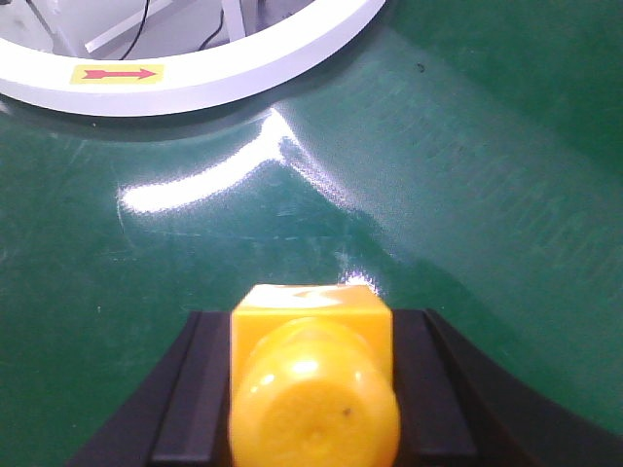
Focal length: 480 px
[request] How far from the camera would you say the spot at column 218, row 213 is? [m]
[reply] Looks like 0.417 meters.
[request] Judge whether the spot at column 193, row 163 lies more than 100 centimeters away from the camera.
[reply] No
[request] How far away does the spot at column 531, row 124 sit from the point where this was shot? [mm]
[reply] It's 454 millimeters away.
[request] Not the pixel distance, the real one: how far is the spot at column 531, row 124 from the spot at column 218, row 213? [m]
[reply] Somewhere around 0.301 meters.
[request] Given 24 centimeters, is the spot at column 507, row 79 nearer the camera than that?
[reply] No
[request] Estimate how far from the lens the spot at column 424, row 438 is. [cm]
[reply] Close to 11.3 centimeters.
